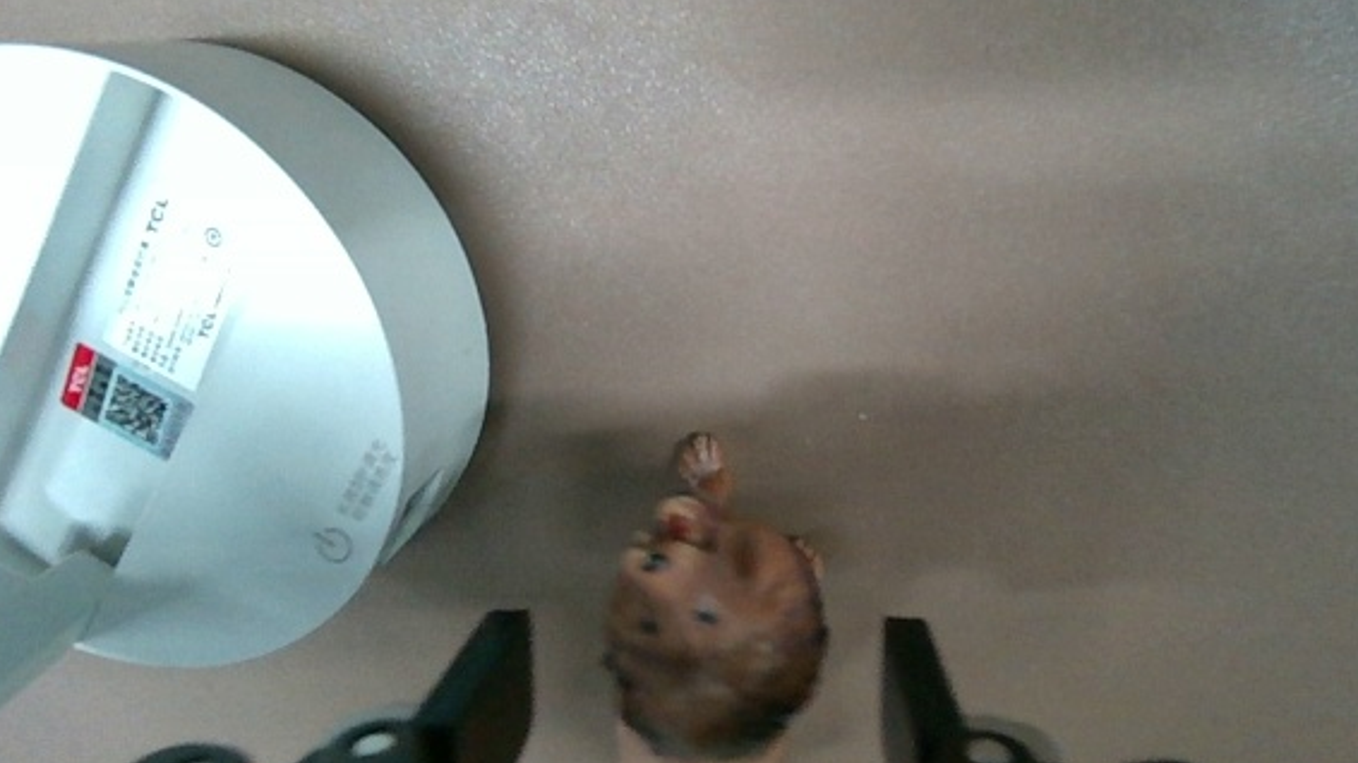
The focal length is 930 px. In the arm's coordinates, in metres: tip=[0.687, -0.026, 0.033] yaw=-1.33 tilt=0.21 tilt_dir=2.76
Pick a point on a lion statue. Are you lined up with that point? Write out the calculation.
Lion statue: at (713, 653)
Spot straight below the gripper: (704, 695)
Offset right in the picture: about 0.008 m
Offset up in the picture: about 0.028 m
Picture right, in the arm's axes = (cos(yaw), sin(yaw)) = (cos(-1.33), sin(-1.33)) = (0.238, -0.971)
Picture up, in the arm's axes = (-sin(yaw), cos(yaw)) = (0.971, 0.238)
Move = offset right * picture right + offset up * picture up = 0.008 * (0.238, -0.971) + 0.028 * (0.971, 0.238) = (0.029, -0.001) m
Goal = tip + move = (0.687, -0.026) + (0.029, -0.001) = (0.716, -0.027) m
Length of the move = sqrt(0.029^2 + (-0.001)^2) = 0.029 m
Lined up (within 0.02 m)? 0.029 >= 0.02, so no
